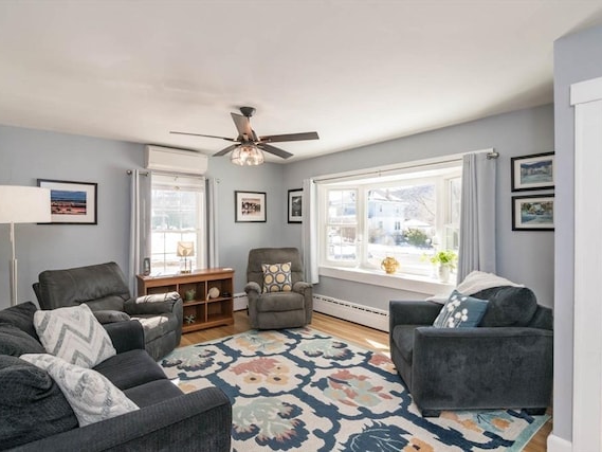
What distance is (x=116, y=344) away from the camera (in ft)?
7.83

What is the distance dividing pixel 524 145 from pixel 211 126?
9.93 ft

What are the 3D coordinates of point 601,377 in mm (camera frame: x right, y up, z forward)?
(1576, -793, 1739)

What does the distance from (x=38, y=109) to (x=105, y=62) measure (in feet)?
4.70

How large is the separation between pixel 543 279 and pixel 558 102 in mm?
1654

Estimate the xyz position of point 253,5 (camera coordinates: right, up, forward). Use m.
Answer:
(-0.22, 1.04, 1.60)

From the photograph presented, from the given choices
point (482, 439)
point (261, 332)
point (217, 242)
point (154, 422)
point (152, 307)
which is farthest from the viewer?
point (217, 242)

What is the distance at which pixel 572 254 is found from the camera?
1.83 m

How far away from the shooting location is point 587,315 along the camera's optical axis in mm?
1771

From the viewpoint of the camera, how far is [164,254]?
15.3 ft

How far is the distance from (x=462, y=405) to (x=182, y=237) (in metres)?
3.92

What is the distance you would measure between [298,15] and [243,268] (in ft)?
13.8

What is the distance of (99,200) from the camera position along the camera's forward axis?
4.15 metres

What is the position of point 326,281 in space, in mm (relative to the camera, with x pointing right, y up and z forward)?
(387, -831, 5098)

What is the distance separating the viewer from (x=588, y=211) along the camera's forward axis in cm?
176

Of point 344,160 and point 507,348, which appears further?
point 344,160

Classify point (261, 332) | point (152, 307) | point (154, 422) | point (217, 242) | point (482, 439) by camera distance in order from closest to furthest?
1. point (154, 422)
2. point (482, 439)
3. point (152, 307)
4. point (261, 332)
5. point (217, 242)

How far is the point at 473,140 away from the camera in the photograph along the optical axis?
3.35m

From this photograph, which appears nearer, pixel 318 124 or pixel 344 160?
pixel 318 124

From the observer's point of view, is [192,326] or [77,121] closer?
[77,121]

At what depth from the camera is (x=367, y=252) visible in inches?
189

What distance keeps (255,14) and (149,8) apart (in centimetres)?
50

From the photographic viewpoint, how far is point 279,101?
2854 mm
